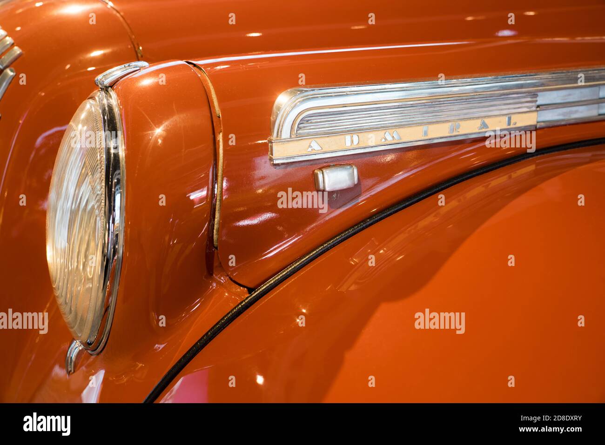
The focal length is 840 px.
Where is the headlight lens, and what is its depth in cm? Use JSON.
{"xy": [88, 219], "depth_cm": 71.1}
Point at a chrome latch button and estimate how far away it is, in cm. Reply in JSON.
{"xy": [336, 177], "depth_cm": 75.5}
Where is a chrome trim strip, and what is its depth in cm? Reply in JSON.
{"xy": [118, 73], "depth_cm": 76.1}
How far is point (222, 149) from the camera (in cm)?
73.3
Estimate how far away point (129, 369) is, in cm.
71.7
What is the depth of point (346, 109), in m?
0.762
